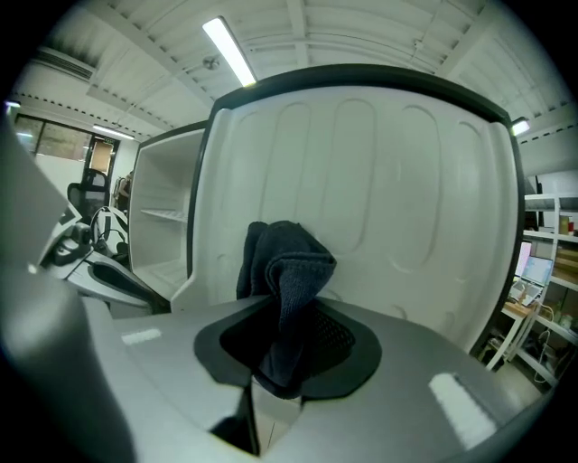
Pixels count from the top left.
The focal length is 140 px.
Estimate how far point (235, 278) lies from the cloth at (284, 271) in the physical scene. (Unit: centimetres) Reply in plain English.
About 9.4 cm, straight-line.

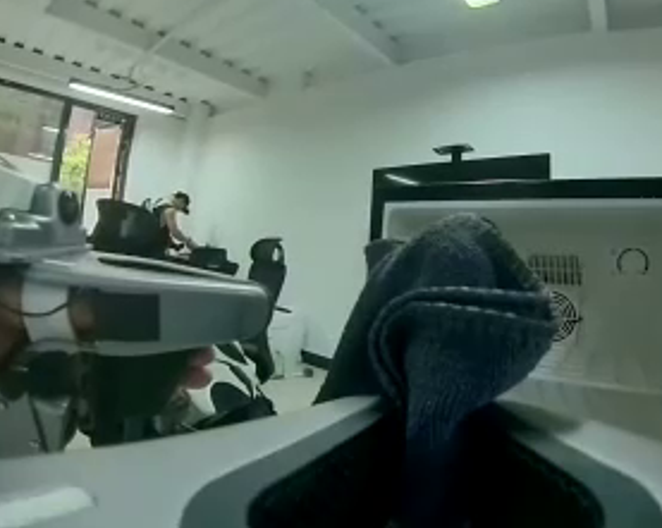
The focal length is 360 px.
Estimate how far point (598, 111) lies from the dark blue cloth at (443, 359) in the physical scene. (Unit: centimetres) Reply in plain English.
About 248.5 cm, straight-line.

